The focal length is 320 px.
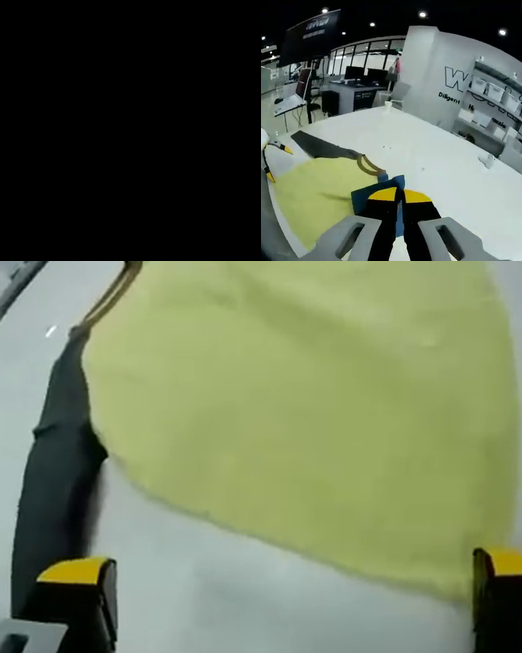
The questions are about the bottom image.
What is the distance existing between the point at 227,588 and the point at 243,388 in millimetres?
114

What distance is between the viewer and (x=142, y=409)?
22.1 cm

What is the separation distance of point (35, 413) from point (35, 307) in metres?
0.413

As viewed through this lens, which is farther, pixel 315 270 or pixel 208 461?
pixel 315 270

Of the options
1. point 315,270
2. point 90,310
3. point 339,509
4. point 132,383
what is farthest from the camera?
point 90,310

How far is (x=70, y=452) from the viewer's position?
0.221 m

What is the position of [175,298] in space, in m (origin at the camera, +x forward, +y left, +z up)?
(0.264, 0.082, 0.142)

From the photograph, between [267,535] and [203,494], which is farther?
[203,494]

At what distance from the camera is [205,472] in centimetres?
17.7

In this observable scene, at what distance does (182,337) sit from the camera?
23.5 cm

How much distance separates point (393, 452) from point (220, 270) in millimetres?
226

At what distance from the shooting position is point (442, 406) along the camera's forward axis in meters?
0.141

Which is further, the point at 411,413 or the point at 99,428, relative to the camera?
the point at 99,428

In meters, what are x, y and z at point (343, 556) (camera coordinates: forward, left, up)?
(0.135, -0.035, -0.045)

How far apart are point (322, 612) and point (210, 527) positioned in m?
0.071

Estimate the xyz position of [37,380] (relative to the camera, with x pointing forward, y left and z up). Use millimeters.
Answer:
(333, 291, 84)

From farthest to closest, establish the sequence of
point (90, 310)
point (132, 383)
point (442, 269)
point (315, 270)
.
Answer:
point (90, 310) → point (132, 383) → point (315, 270) → point (442, 269)

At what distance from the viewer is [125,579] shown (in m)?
0.174

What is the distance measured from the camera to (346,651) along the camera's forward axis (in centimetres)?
11.8

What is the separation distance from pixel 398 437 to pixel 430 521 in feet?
0.143

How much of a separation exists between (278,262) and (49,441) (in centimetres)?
25.9

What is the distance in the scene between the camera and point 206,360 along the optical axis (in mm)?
213

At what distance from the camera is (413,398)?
0.149 metres
